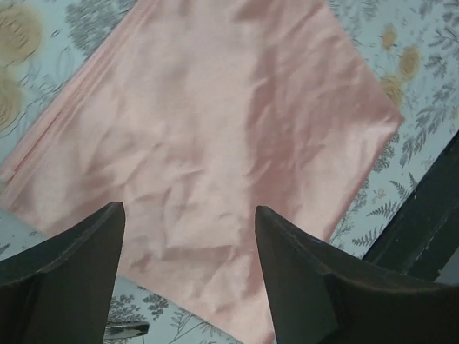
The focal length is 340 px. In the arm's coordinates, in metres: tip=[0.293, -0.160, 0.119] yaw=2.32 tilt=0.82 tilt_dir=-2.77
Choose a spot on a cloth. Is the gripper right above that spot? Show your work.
Cloth: pixel (229, 99)
Going straight down, the gripper lands at: (140, 181)
Offset right in the picture ≈ 0.064 m
Offset up in the picture ≈ 0.057 m
Picture right, in the arm's axes = (cos(yaw), sin(yaw)) = (cos(2.32), sin(2.32)) = (-0.681, 0.732)
Picture up, in the arm's axes = (-sin(yaw), cos(yaw)) = (-0.732, -0.681)
Move = offset right * picture right + offset up * picture up = 0.064 * (-0.681, 0.732) + 0.057 * (-0.732, -0.681) = (-0.085, 0.008) m
Target = tip + move = (0.293, -0.160) + (-0.085, 0.008) = (0.208, -0.152) m
Length of the move = sqrt((-0.085)^2 + 0.008^2) = 0.085 m
Lined up (within 0.02 m)? 0.085 >= 0.02, so no
